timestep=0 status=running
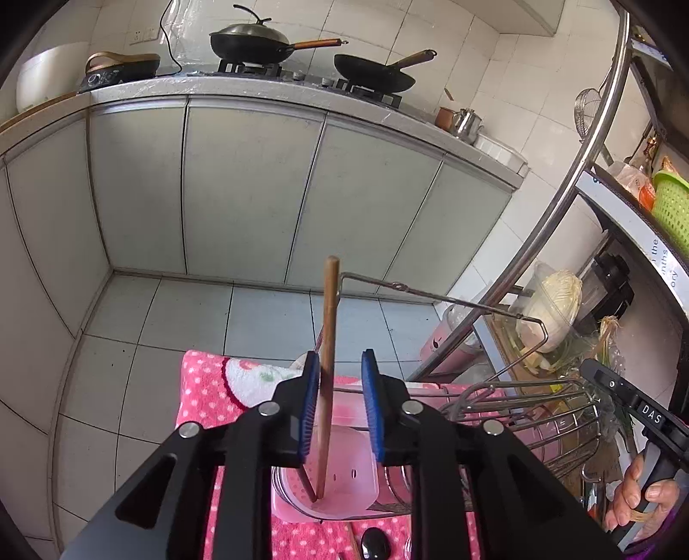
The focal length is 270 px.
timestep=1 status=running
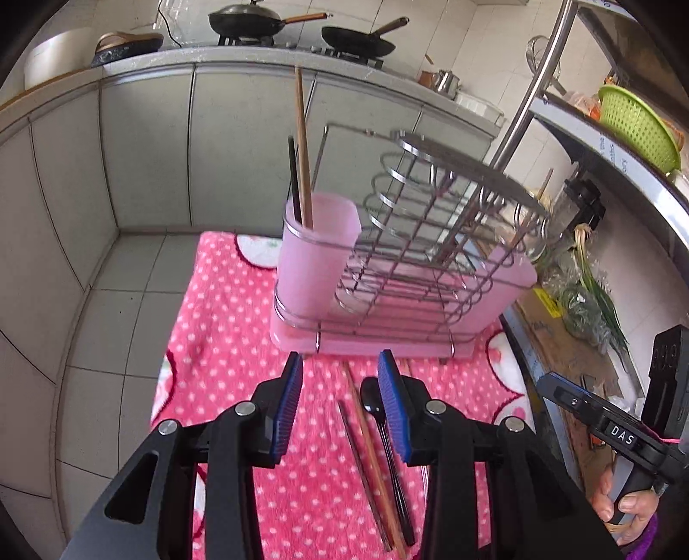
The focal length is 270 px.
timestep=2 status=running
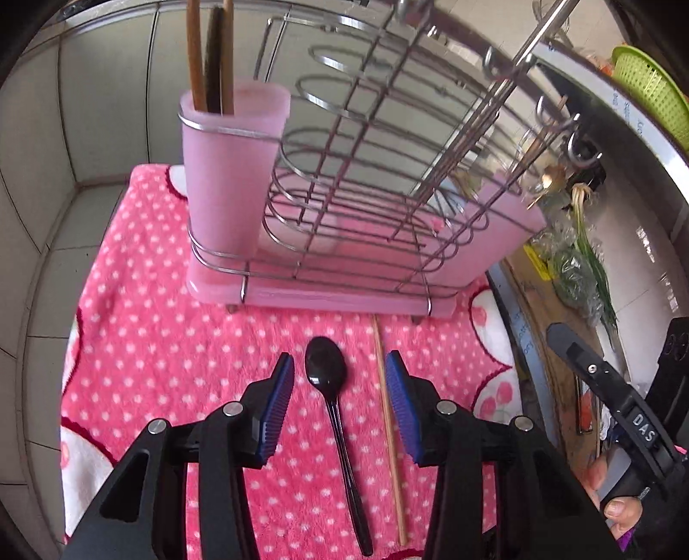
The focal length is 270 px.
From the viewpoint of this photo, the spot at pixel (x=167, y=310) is 18.9 centimeters away.
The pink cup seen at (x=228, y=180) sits 12.2 centimeters from the camera.
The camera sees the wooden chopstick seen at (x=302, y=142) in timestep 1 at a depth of 17.5 centimeters.
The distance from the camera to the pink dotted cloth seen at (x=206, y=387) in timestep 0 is 26.5 centimeters.
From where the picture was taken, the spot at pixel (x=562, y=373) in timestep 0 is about 41.9 centimeters away.
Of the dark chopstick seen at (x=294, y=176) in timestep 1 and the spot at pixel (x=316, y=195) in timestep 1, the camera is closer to the dark chopstick seen at (x=294, y=176) in timestep 1.
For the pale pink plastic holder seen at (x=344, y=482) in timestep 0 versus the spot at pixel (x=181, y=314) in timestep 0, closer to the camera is the pale pink plastic holder seen at (x=344, y=482) in timestep 0.
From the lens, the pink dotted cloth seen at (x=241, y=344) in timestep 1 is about 27.5 centimeters away.
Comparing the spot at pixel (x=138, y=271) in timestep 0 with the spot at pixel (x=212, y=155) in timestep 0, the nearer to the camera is the spot at pixel (x=212, y=155) in timestep 0.
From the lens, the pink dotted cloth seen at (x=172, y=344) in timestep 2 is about 17.7 centimeters away.
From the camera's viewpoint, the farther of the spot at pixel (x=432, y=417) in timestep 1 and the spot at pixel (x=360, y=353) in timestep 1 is the spot at pixel (x=360, y=353) in timestep 1.
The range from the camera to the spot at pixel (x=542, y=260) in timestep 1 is 49.2 centimeters.
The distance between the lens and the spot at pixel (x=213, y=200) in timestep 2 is 13.3 centimeters.
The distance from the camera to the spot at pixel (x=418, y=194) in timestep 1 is 109.3 centimeters.
